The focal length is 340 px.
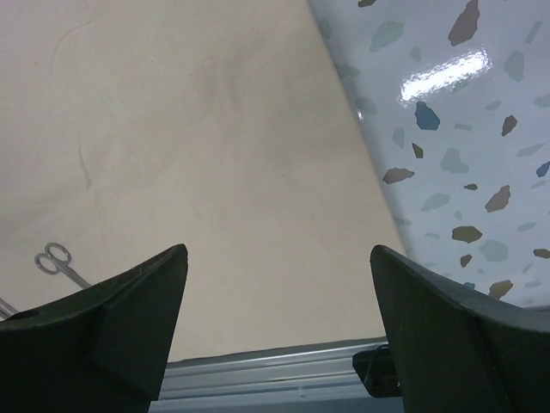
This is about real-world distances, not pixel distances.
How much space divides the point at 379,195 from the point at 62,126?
251 millimetres

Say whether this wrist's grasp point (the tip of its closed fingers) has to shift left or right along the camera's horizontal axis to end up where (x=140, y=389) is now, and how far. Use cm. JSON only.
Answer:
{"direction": "left", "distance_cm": 4.1}

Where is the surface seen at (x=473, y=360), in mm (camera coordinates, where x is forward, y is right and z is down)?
(71, 41, 31)

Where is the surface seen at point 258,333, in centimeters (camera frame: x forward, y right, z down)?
(36.4, -2.5, 13.1)

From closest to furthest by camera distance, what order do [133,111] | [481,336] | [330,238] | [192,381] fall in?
1. [481,336]
2. [133,111]
3. [330,238]
4. [192,381]

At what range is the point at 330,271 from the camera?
296 millimetres

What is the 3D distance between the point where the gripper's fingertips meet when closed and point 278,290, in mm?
180

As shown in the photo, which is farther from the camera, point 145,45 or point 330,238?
point 330,238

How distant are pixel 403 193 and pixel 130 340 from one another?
0.677 ft

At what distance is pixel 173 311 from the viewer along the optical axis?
5.11 inches

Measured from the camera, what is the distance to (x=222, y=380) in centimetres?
43.8

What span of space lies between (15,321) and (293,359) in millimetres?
351

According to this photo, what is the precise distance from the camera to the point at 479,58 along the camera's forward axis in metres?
0.191

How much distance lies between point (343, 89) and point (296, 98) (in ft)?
0.098

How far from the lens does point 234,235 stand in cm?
29.3

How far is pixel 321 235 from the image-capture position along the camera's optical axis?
0.276 meters

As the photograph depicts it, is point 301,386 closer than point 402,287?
No

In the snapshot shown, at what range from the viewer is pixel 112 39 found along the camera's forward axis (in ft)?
0.719

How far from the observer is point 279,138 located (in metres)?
0.236

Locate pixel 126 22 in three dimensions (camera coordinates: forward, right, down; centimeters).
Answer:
(21.2, -9.8, -12.0)

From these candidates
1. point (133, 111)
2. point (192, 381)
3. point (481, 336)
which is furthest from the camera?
point (192, 381)

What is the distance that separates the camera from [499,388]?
65mm

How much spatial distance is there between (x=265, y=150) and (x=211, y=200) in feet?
0.219

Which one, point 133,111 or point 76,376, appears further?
point 133,111

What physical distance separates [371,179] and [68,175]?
0.830 ft

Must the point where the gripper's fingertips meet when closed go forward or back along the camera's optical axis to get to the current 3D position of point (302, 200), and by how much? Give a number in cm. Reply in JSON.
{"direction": "forward", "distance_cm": 11.2}

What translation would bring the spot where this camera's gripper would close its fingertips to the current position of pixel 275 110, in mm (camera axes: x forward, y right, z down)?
(76, -3, -85)
